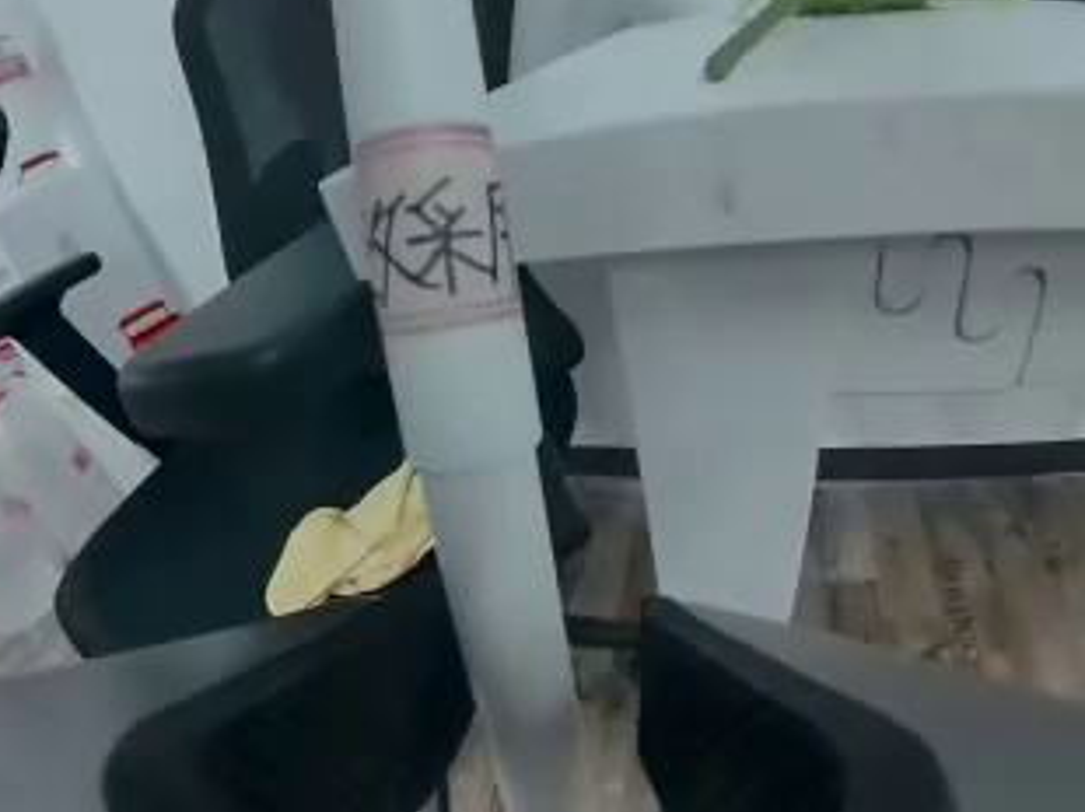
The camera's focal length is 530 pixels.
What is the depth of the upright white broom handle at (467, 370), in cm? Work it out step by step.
Physical span ≈ 2.1 cm
Edges: (394, 383), (528, 361)
Span in pixels = √((528 − 394)² + (383 − 361)²) = 136 px
Distance = focal length × physical span / span in pixels = 530 × 2.1 / 136 = 8.2 cm
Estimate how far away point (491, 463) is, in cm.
7.9
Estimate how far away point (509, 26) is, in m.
0.446
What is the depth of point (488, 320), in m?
0.076
